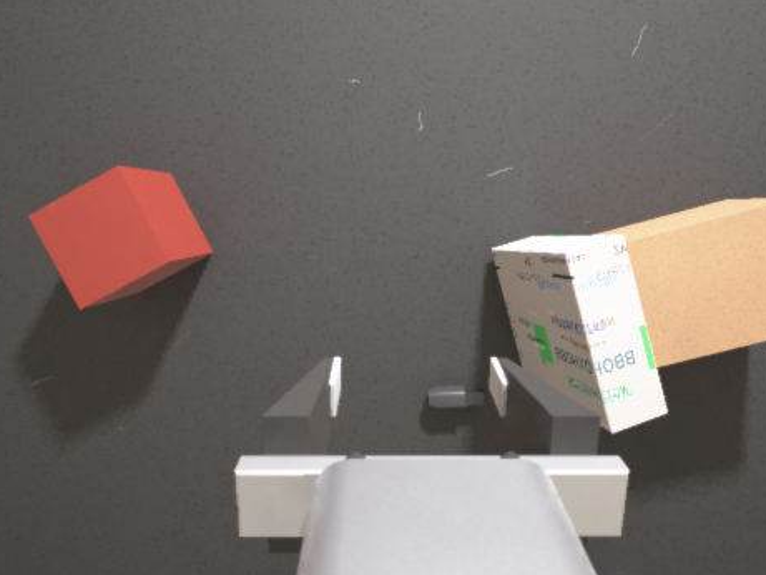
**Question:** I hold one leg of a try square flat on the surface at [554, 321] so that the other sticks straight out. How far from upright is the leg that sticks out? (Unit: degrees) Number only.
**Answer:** 77

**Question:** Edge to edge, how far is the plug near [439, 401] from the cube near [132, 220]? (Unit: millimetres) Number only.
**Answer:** 162

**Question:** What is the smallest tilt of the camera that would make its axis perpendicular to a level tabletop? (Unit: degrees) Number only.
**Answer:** 10

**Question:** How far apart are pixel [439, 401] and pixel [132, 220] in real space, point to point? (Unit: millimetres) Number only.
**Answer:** 203

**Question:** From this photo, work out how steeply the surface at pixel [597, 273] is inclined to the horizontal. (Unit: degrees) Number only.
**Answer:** 13

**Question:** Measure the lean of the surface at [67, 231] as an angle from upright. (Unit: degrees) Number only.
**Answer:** 90

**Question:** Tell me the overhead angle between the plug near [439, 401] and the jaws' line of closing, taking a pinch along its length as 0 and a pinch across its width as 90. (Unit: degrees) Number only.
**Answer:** 3

